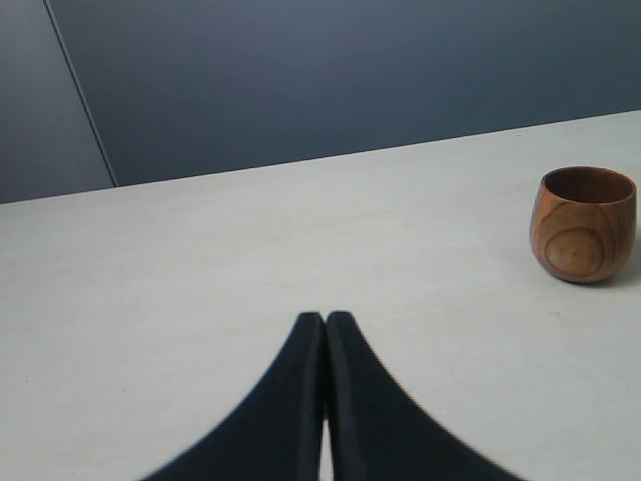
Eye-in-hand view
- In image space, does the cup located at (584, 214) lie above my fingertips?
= yes
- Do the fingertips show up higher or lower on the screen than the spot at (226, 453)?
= higher
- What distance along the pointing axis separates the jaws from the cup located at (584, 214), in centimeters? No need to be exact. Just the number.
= 24
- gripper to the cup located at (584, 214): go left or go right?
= right
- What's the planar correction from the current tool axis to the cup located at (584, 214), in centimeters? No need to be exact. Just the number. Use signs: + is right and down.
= 19, 5
